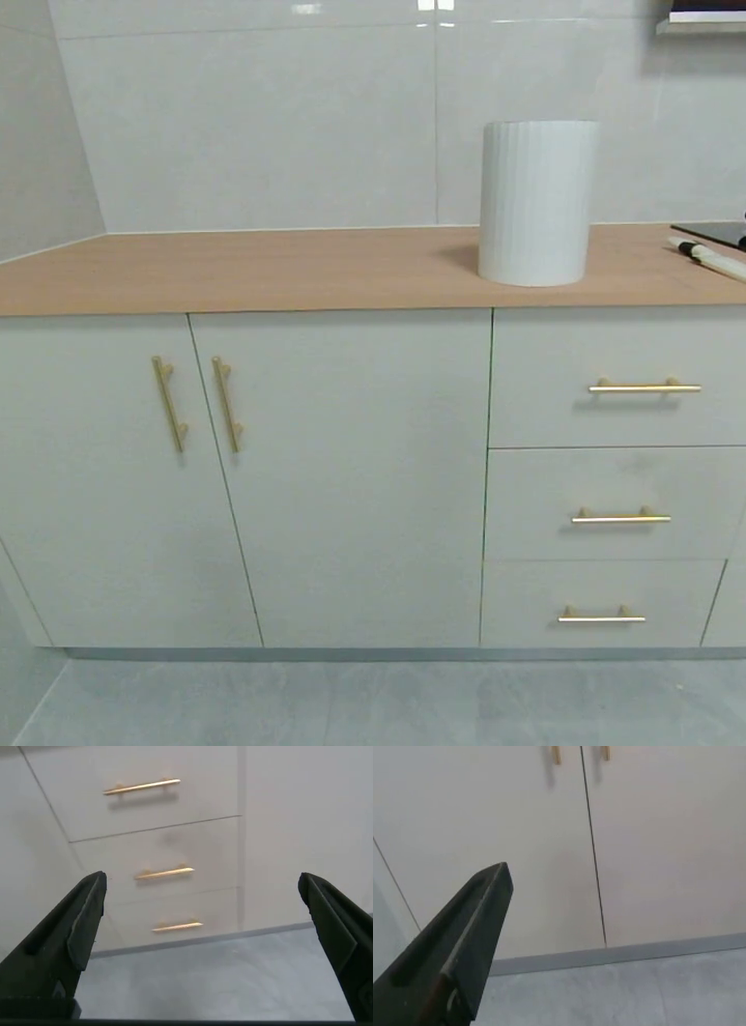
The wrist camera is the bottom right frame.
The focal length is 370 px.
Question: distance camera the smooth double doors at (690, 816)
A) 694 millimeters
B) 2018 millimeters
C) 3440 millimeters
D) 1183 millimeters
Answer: A)

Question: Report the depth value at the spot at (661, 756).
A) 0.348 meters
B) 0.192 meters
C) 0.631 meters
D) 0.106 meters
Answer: C)

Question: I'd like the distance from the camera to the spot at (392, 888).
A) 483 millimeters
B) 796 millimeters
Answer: B)

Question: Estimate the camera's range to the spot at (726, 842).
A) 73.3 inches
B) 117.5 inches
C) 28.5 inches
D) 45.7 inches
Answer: C)

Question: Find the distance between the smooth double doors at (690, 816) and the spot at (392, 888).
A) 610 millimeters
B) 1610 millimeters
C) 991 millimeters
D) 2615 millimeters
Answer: A)

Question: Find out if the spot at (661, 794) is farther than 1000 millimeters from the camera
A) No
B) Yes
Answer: A)

